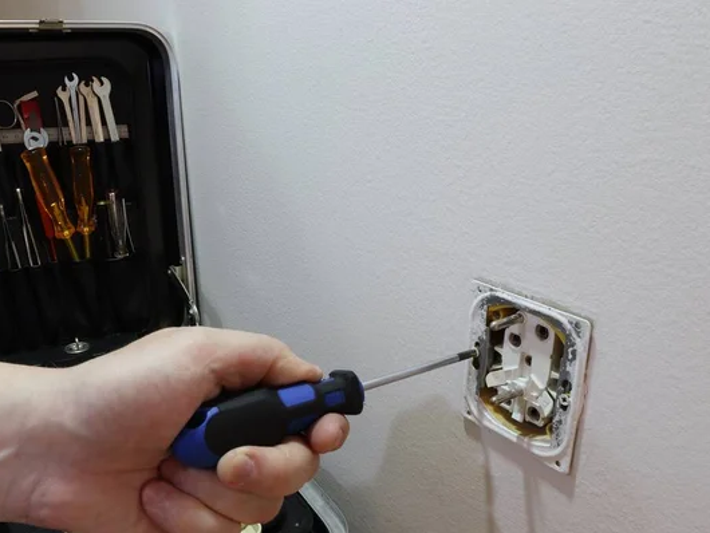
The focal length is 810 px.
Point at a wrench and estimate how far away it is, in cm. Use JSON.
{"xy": [74, 105], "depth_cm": 83.3}
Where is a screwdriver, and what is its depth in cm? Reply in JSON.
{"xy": [280, 411], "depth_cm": 54.9}
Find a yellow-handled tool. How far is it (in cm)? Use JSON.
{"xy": [50, 194], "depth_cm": 83.3}
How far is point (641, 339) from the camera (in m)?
0.50
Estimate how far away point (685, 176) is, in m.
0.47
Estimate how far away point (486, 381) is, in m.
0.58
